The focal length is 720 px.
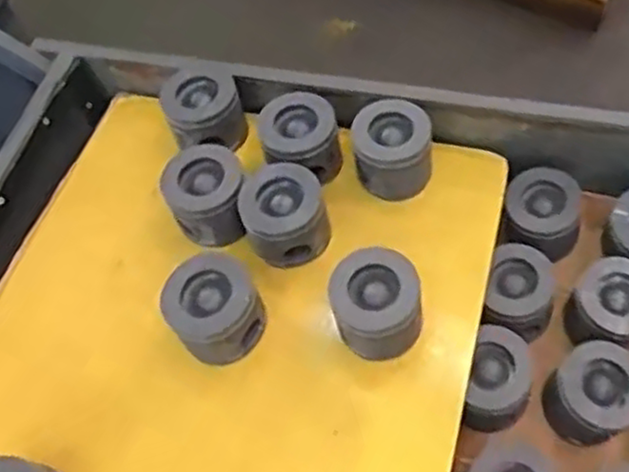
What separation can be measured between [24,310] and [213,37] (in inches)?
52.87

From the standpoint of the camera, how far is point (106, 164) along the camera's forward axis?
2.921ft

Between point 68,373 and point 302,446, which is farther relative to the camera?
point 68,373

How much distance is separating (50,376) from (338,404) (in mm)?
292

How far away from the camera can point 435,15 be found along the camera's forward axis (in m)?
1.894

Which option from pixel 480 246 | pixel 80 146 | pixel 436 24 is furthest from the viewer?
pixel 436 24

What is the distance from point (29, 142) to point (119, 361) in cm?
28.5

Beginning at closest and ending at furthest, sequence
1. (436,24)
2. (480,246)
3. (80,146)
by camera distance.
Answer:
(480,246), (80,146), (436,24)

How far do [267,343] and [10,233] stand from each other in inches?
12.70

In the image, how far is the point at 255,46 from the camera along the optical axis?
2.021 meters

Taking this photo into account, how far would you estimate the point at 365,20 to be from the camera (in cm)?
197.7

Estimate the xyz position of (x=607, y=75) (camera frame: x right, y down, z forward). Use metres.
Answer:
(0.736, -0.402, 1.726)

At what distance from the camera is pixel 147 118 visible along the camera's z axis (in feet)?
3.024

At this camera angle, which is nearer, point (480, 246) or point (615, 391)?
point (615, 391)

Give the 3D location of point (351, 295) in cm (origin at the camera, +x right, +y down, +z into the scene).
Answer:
(3.5, 5.5, 67.3)

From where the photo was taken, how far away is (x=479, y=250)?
748 mm

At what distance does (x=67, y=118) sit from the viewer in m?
0.890

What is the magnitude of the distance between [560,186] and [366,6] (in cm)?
134.6

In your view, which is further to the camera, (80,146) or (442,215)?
(80,146)

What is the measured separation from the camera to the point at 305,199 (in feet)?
2.376

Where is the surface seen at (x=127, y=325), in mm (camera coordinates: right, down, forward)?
(-193, 93, 785)

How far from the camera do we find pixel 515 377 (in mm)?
689

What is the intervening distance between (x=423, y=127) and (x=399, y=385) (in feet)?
0.872
